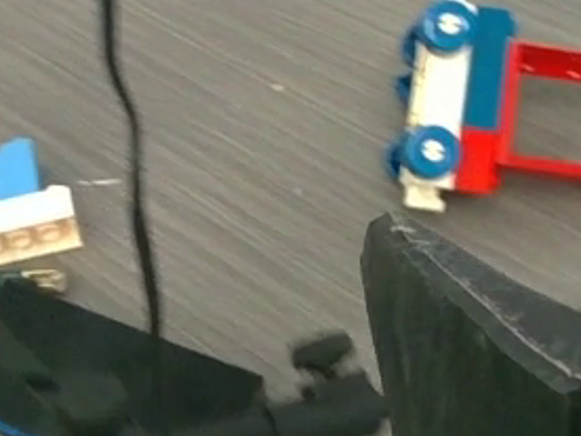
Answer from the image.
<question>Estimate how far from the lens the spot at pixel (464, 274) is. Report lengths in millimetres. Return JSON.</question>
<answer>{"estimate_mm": 115}</answer>
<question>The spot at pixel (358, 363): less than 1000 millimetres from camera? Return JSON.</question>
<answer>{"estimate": true}</answer>
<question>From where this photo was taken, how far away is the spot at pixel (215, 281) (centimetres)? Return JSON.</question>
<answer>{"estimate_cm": 47.9}</answer>
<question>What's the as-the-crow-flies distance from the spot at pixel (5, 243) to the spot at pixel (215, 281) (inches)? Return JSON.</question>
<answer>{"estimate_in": 4.5}</answer>
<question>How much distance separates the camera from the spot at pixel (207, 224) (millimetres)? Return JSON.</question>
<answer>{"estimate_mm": 499}</answer>
